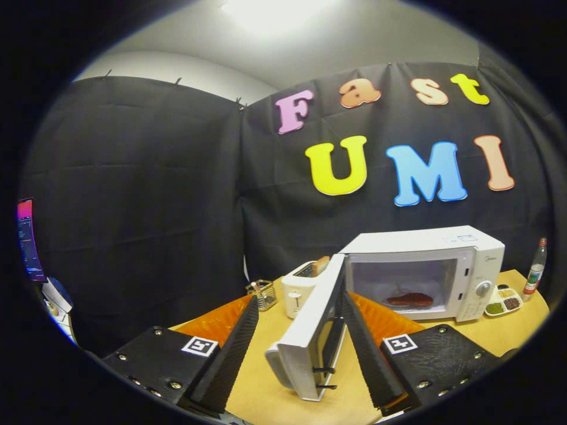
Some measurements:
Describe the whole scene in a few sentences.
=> A two-fingered gripper reaches over a light wooden table that holds white kitchen appliances, a small wire holder, a dish with colourful contents and a bottle. Behind the table hang black curtains with large colourful letters spelling "Fast UMI". The view is round and wide, with dark corners and a bright light on the ceiling.
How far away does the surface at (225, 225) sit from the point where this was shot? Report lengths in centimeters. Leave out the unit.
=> 104.7
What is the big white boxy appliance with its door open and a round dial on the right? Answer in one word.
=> Microwave
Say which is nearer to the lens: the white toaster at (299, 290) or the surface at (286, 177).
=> white toaster at (299, 290)
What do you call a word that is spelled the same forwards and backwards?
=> A palindrome
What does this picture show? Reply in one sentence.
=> It shows a fisheye view from a gripper facing a table of kitchen items, with colourful letters on a black curtain behind it.
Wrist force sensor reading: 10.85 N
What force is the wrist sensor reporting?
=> The wrist sensor is reporting a force of 10.85 N.
